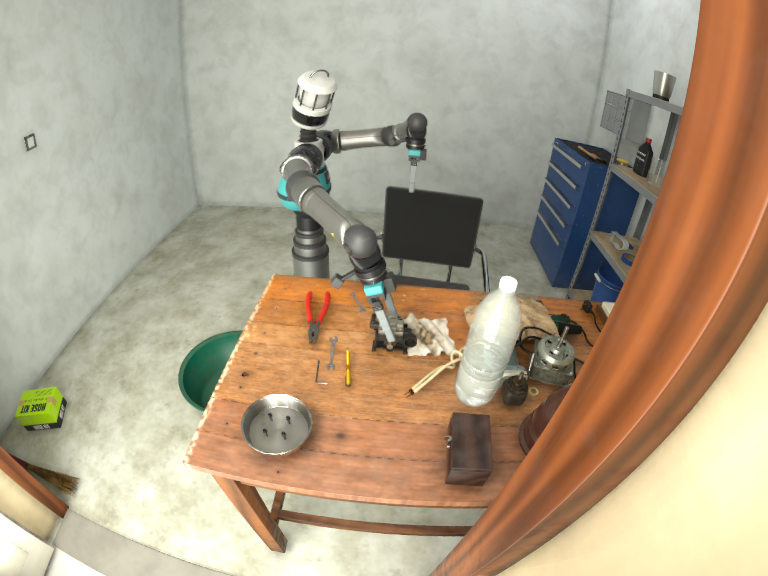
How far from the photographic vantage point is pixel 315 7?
235.8cm

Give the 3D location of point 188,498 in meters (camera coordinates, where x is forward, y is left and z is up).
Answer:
(1.212, 0.800, -0.861)

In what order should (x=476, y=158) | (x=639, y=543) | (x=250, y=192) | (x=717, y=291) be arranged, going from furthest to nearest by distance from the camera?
(x=250, y=192) → (x=476, y=158) → (x=639, y=543) → (x=717, y=291)

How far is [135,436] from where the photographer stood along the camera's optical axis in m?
1.40

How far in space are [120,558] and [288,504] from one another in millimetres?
762

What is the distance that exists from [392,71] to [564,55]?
4.764 feet

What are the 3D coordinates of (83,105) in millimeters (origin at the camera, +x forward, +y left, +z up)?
(1641, 1930, 1172)

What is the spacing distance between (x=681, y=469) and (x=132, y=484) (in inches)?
70.99

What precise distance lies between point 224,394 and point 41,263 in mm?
1848

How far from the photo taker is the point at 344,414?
2.570 ft

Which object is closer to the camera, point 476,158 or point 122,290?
point 122,290

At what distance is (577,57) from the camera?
2.40m

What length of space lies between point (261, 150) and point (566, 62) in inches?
109.59

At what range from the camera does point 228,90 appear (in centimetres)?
278.5

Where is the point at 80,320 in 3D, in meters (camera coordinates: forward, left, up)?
(1.921, 2.039, -0.218)

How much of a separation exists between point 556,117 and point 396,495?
3163mm

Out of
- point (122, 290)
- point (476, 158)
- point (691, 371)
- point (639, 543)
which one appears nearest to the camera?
point (691, 371)

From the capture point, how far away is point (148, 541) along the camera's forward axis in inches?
40.06

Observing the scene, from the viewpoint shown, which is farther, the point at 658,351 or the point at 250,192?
the point at 250,192

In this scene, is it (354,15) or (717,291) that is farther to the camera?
(354,15)

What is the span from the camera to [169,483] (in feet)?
4.09

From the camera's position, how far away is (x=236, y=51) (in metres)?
2.58

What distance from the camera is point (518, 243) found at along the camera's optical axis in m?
3.11
